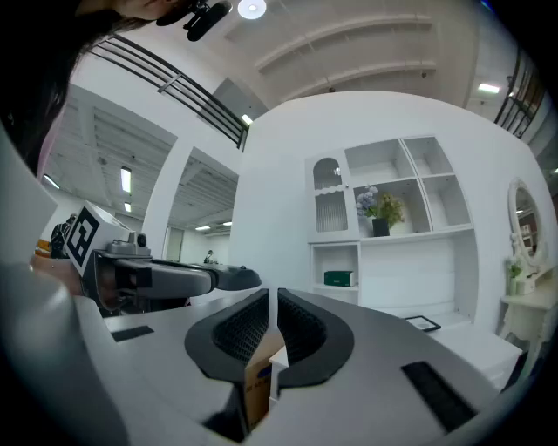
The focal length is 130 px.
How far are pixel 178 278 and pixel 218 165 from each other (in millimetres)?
1977

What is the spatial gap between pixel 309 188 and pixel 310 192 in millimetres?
32

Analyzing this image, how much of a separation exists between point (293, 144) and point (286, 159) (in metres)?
0.241

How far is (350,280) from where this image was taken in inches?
23.91

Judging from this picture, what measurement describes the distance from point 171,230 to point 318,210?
23.338 feet

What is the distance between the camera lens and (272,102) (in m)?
2.797

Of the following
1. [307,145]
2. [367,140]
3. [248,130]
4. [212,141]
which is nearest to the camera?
[367,140]

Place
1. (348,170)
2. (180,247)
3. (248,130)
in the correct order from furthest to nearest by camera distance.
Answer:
(180,247) → (248,130) → (348,170)

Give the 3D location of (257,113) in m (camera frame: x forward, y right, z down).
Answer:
(2.848, -0.546, -2.874)

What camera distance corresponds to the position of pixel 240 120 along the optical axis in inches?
85.25

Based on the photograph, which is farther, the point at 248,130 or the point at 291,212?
the point at 248,130

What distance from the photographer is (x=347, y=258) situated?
0.848 meters

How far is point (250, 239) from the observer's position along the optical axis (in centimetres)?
141.5

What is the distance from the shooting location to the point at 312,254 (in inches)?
29.91

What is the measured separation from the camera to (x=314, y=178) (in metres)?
0.869

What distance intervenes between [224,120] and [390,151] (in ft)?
8.775

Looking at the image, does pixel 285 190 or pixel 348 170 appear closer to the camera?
pixel 348 170

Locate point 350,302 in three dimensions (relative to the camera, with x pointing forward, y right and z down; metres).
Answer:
(0.744, 0.490, 0.540)

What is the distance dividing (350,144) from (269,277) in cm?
146.4

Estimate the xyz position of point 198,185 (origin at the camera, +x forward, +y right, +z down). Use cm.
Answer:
(252.5, -172.4, -79.8)

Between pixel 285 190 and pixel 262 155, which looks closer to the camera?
pixel 285 190

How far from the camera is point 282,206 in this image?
1285 millimetres

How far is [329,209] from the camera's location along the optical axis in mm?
763
